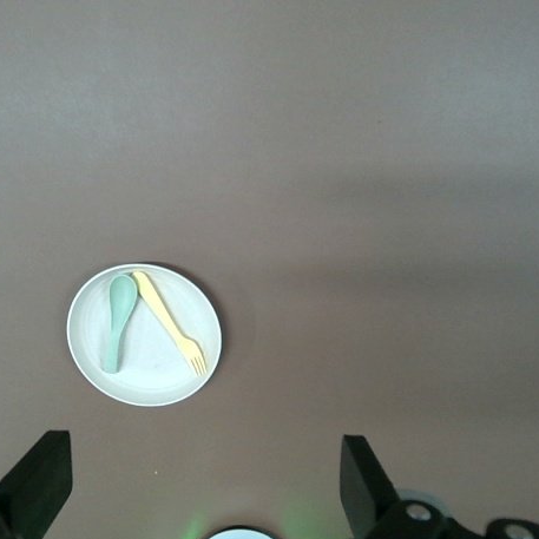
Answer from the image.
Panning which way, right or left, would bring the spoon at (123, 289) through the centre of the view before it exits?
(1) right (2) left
(2)
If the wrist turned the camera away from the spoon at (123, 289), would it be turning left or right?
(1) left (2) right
(2)
